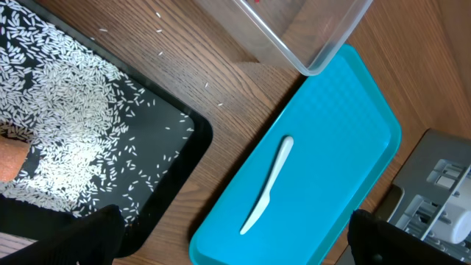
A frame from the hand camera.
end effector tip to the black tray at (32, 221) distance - 252 millimeters
